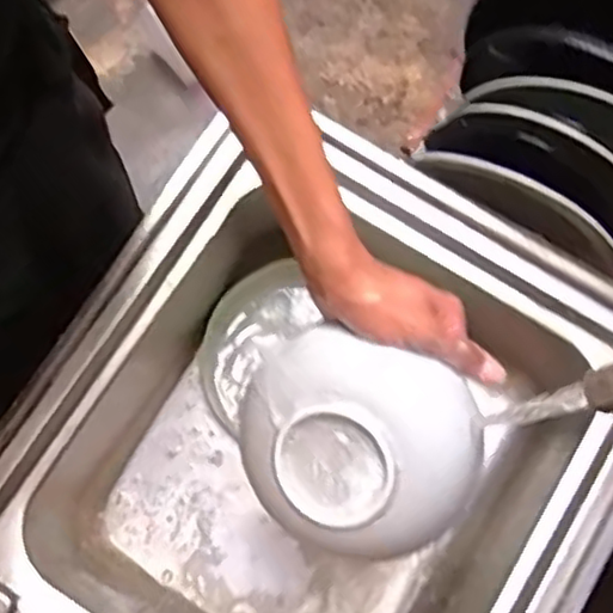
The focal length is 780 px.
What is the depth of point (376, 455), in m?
0.492
